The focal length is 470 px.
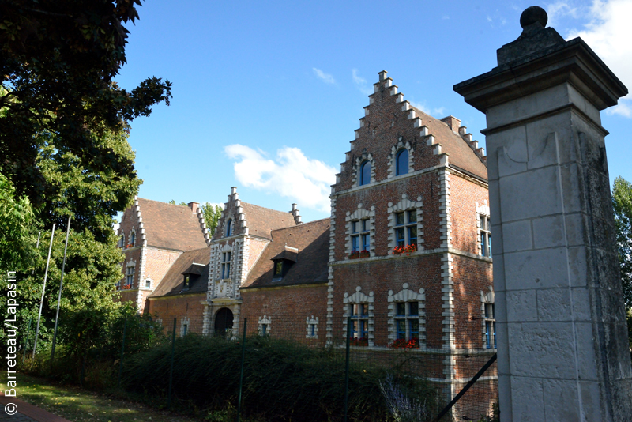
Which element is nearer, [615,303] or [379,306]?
[615,303]

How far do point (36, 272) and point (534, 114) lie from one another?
24.4 meters

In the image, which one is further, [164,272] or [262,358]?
[164,272]

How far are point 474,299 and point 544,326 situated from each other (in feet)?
54.1

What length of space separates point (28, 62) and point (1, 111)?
6211 mm

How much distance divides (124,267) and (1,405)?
30.8m

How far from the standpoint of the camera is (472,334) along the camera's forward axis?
1919 cm

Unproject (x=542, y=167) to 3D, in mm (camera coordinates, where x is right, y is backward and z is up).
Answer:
(2172, -4477, 413)

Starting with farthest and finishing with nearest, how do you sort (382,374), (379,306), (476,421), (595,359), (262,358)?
1. (379,306)
2. (262,358)
3. (382,374)
4. (476,421)
5. (595,359)

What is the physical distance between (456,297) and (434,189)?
4.61 meters

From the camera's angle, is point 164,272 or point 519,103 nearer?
point 519,103

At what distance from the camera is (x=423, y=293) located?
1927 cm

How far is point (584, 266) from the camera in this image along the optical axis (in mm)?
4047

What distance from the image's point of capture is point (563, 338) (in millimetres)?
4074

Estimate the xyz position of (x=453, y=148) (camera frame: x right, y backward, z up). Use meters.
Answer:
(6.74, -22.81, 3.03)

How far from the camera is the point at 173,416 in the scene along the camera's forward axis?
11273 millimetres

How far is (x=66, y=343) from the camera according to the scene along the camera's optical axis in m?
16.8

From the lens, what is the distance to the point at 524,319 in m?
4.34

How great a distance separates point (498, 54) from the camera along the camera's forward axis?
5113mm

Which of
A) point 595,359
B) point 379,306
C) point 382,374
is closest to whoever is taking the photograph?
point 595,359

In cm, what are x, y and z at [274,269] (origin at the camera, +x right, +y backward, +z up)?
(-253, -2844, -354)

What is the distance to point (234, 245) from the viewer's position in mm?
31734

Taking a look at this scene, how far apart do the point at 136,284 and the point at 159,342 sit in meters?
25.7
